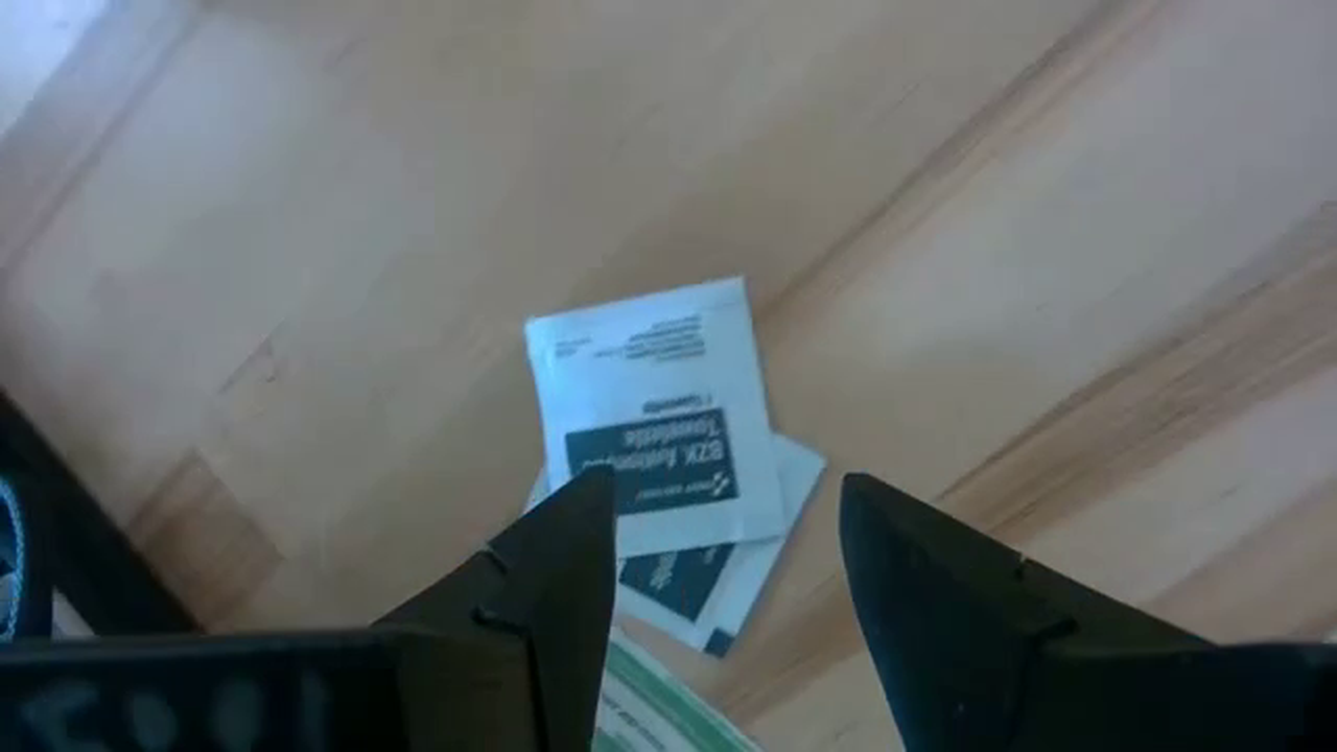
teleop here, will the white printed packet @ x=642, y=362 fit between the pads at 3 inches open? Yep
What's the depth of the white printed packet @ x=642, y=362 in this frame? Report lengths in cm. 15.2 centimetres
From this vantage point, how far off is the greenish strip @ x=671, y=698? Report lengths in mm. 160 millimetres
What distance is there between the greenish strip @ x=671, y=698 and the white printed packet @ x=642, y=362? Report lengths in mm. 80 millimetres
